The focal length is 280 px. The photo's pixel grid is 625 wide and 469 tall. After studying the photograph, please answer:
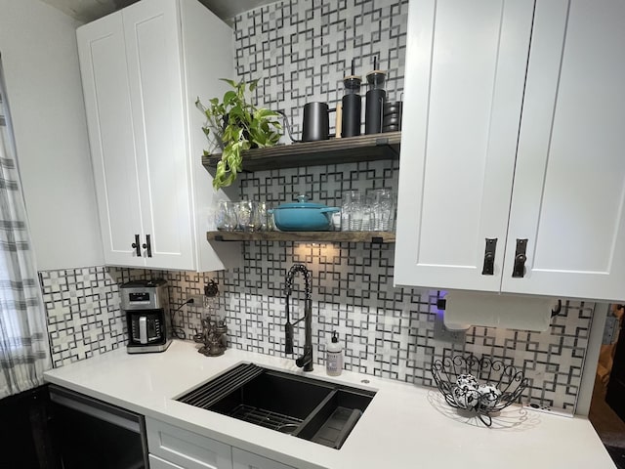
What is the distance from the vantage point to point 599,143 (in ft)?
2.38

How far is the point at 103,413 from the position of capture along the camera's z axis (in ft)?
4.02

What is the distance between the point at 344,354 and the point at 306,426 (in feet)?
1.36

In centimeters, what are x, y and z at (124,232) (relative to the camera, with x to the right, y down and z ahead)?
(-98, -1, 147)

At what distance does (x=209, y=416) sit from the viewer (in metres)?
1.04

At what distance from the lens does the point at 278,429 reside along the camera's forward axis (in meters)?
1.27

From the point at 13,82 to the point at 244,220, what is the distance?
121 cm

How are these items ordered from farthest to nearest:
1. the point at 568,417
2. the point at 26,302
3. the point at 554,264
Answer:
the point at 26,302, the point at 568,417, the point at 554,264

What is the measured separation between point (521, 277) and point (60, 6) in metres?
2.32

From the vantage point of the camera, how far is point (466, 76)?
0.82m

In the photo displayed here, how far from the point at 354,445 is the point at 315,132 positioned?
112 centimetres

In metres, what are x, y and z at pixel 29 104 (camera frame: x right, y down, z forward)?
(-1.33, -0.61, 1.33)

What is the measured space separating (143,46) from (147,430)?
1644 mm

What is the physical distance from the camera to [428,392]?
47.3 inches

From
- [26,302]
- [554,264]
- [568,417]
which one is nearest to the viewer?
[554,264]

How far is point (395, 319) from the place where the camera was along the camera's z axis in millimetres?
1262

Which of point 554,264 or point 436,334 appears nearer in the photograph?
point 554,264

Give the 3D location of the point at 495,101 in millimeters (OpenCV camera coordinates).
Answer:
(518, -377, 796)

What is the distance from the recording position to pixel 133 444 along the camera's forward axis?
3.84 feet

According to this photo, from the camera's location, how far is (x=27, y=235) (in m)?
1.29

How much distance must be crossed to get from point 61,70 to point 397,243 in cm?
185
